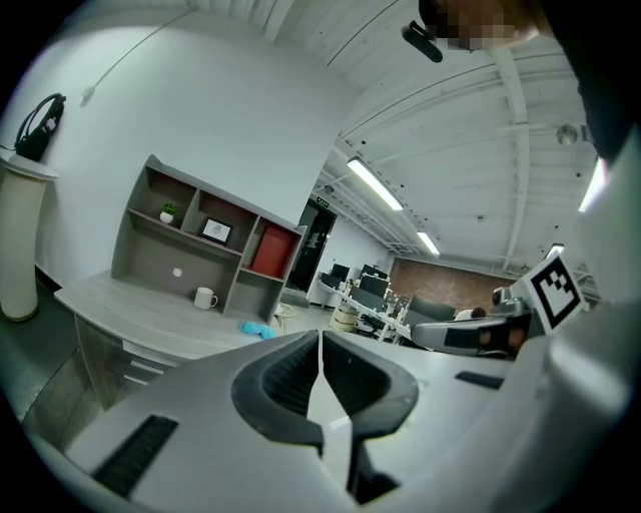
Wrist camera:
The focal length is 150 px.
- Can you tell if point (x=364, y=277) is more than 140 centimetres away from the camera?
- yes
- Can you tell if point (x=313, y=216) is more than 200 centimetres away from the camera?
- yes
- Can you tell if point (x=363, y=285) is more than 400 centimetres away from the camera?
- no
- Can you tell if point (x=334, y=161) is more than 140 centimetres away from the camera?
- yes
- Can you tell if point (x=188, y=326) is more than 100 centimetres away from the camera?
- no
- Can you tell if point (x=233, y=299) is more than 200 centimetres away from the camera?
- no
